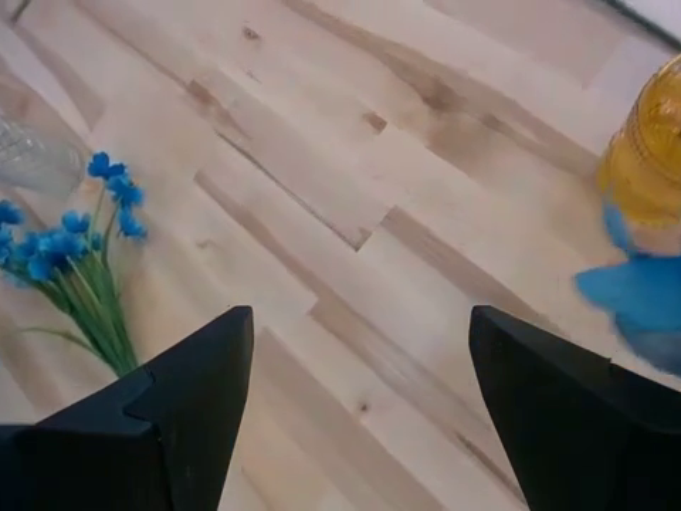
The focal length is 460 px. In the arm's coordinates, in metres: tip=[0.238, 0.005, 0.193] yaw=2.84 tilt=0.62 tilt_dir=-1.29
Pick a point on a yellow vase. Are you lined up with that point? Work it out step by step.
Yellow vase: at (646, 165)
Going straight down, the gripper lands at: (464, 325)
Gap right in the image ≈ 0.092 m
Gap up in the image ≈ 0.075 m
Image right, in the arm's axes = (cos(yaw), sin(yaw)) = (cos(2.84), sin(2.84)) = (-0.955, 0.297)
Image up, in the arm's axes = (-sin(yaw), cos(yaw)) = (-0.297, -0.955)
Move = gap right × image right + gap up × image up = 0.092 × (-0.955, 0.297) + 0.075 × (-0.297, -0.955) = (-0.110, -0.044) m
Target = tip + move = (0.238, 0.005) + (-0.110, -0.044) = (0.128, -0.039) m
Distance to move = √((-0.110)² + (-0.044)²) = 0.118 m
Lined up (within 0.02 m)? 0.118 ≥ 0.02, so no
